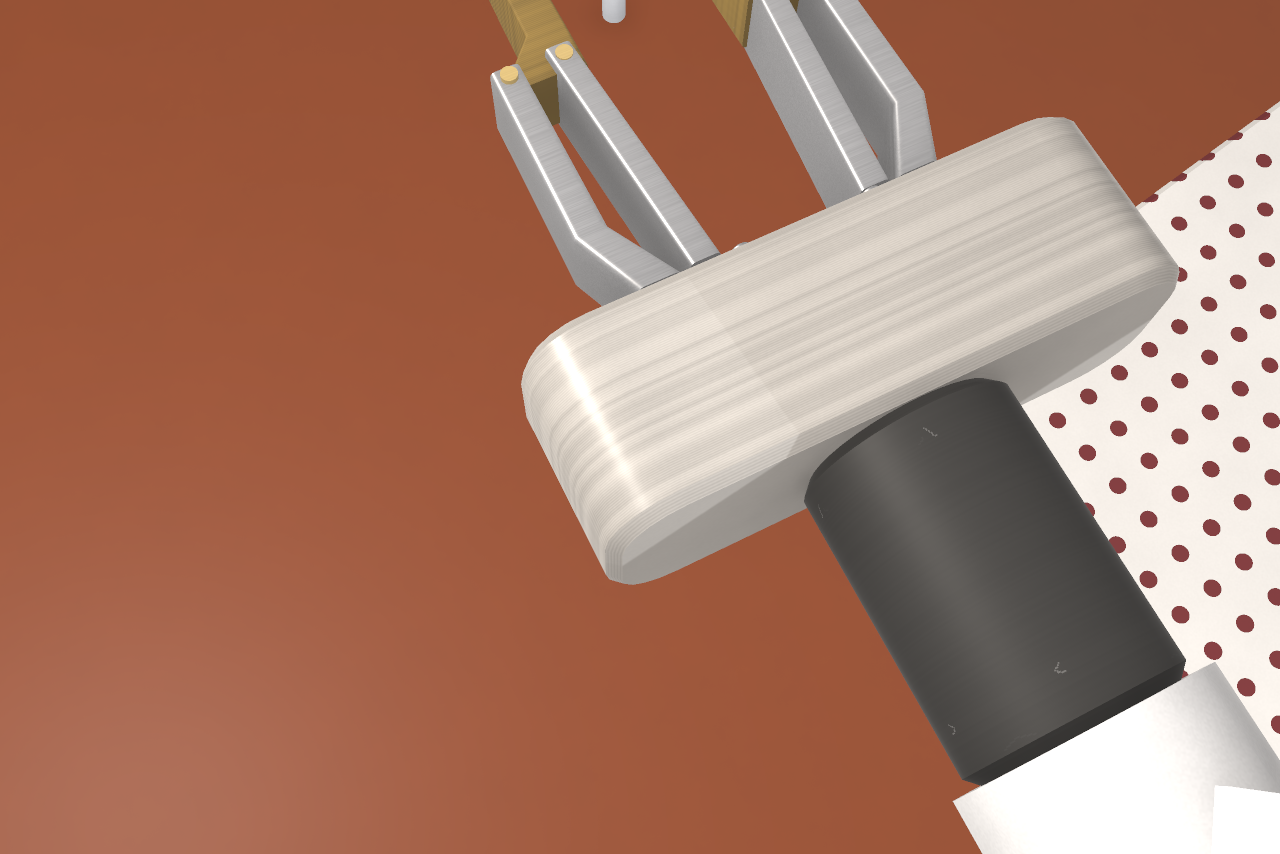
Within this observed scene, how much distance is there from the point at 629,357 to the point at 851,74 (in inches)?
4.39

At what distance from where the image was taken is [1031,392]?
0.336 meters

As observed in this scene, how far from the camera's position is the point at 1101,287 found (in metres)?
0.297

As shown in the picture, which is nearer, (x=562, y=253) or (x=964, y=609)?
(x=964, y=609)

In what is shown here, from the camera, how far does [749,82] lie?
1.603 meters

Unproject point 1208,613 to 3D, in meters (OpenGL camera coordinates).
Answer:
(0.178, -0.058, -0.422)

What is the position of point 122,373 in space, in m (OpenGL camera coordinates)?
(-0.560, 0.058, -1.462)

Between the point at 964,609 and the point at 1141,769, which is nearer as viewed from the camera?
the point at 1141,769

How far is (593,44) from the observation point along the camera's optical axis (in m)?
1.620

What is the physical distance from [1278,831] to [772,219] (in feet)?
4.360

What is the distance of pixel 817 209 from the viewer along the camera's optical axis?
5.062ft

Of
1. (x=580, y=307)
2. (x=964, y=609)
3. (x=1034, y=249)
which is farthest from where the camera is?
(x=580, y=307)

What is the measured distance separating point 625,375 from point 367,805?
3.660ft

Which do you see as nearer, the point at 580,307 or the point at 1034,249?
the point at 1034,249

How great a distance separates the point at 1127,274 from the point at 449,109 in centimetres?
137.1

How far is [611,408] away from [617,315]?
0.022 metres

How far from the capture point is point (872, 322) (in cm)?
29.3

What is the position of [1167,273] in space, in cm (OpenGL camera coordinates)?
(11.8, 3.4, -30.3)

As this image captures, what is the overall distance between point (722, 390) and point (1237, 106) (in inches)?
60.12

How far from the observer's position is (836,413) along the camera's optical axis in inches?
11.22

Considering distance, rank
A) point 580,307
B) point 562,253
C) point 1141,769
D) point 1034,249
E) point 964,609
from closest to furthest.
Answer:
point 1141,769
point 964,609
point 1034,249
point 562,253
point 580,307

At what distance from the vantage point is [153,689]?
1.342 m

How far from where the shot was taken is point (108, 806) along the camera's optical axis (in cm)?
130.2
